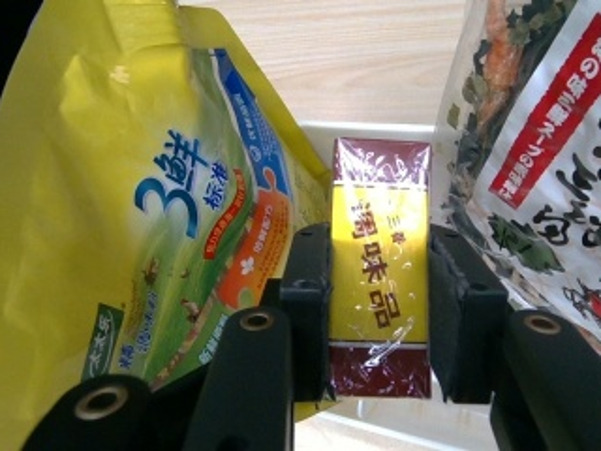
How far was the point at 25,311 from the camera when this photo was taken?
91 mm

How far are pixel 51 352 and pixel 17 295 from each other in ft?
0.058

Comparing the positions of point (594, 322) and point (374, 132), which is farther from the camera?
point (374, 132)

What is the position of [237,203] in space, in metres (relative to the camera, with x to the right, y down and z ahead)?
(-0.022, -0.008, 0.150)

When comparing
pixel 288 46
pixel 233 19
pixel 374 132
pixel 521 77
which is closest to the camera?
pixel 521 77

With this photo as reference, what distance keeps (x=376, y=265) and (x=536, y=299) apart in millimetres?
125

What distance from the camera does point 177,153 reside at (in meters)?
0.125

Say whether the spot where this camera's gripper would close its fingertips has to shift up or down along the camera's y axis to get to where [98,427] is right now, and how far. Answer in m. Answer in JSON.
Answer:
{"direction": "down", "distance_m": 0.019}

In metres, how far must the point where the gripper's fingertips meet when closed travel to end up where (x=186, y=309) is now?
0.058

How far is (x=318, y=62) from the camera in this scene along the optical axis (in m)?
0.331

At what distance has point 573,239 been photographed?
0.134 meters

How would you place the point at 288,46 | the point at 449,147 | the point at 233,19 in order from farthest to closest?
the point at 233,19 > the point at 288,46 > the point at 449,147

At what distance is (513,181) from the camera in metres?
0.143

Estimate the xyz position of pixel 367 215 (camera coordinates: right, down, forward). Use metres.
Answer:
(0.017, -0.003, 0.100)

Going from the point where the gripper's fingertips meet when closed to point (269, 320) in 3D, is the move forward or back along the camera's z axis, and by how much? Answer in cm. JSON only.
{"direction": "back", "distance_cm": 3.9}

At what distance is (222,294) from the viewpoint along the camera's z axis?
0.470ft

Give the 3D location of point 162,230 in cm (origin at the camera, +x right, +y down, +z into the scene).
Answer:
(-4.0, 0.1, 12.2)

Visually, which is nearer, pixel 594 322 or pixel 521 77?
pixel 521 77

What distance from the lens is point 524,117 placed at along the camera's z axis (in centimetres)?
12.2

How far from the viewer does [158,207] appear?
0.396 feet

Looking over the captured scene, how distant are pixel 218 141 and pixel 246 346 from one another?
90 millimetres

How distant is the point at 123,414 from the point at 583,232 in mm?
140

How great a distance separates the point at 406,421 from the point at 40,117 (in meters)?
0.202

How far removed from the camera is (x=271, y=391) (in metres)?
0.055

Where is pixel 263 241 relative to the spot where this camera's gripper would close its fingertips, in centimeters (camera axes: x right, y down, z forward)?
(-3.2, 0.0, 5.4)

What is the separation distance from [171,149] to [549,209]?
5.00 inches

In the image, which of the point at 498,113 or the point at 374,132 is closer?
the point at 498,113
